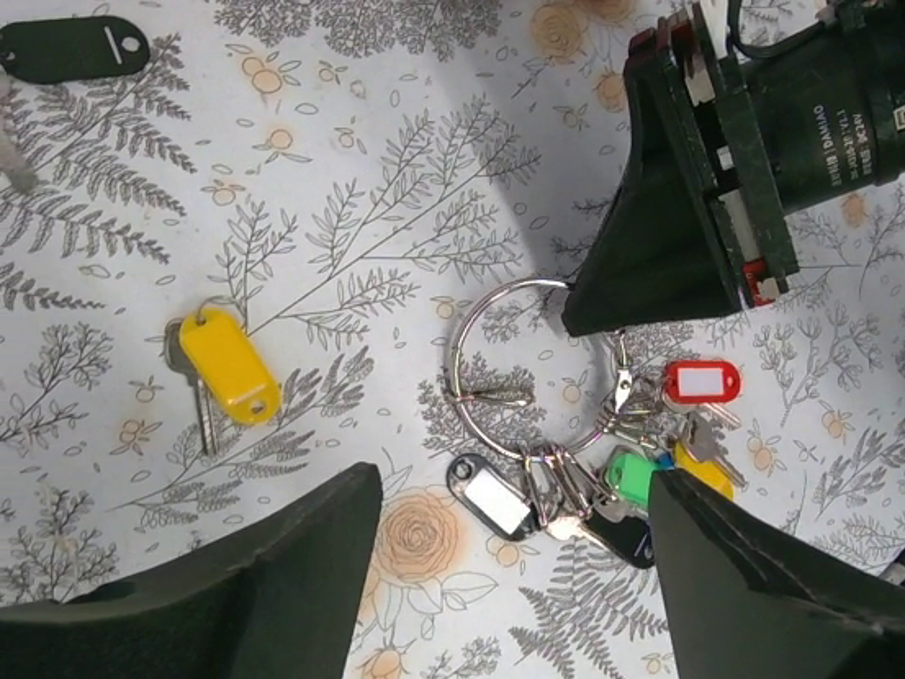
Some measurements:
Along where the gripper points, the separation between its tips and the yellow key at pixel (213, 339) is 9.3 cm.
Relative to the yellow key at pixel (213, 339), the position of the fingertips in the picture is lower.
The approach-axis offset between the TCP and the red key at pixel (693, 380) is 13.9 cm.
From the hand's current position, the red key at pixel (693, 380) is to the right.
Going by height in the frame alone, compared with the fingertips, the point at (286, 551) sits lower.
